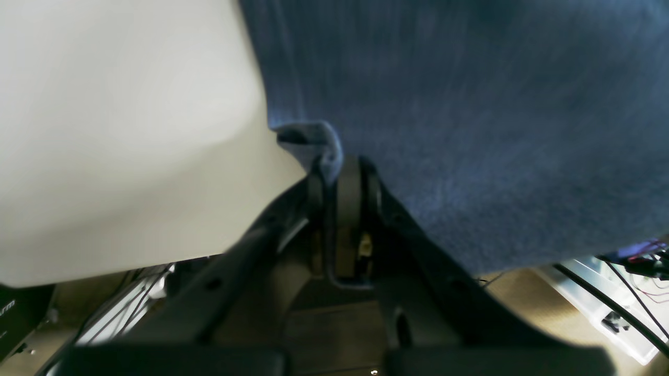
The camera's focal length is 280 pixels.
Compute the depth of the spot at pixel (192,65) in camera coordinates. A rough figure will do. Reply in plain English.
=> Roughly 17 centimetres from the viewpoint.
checking depth order, the spot at pixel (259,85) or the spot at pixel (193,201) nearer the camera? Reply in plain English.
=> The spot at pixel (259,85) is closer to the camera.
Give me the direct distance from the spot at pixel (192,65) to the spot at pixel (488,313). A rough figure will do. Reply in plain English.
=> Roughly 19 centimetres.
Please tell me the depth of the spot at pixel (204,119) as seen from the camera. A rough figure will do. Reply in plain English.
=> 18 centimetres.
what depth is the spot at pixel (488,313) at
A rough figure will do. Reply in plain English.
=> Looks like 6 centimetres.
